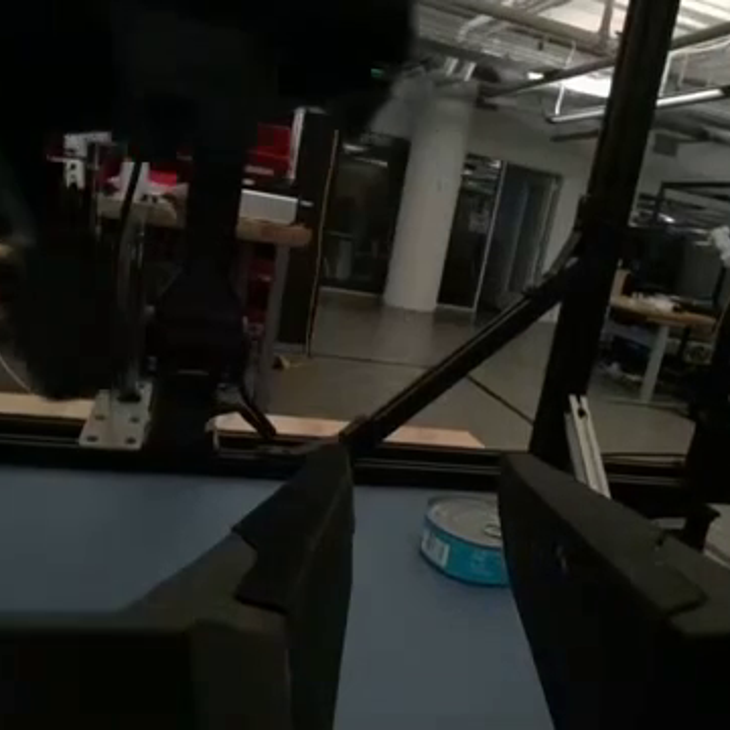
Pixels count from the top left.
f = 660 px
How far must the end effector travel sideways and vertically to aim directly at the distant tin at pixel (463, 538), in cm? 5.2 right, 22.0 down
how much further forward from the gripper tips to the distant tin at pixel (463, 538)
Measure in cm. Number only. 30.7
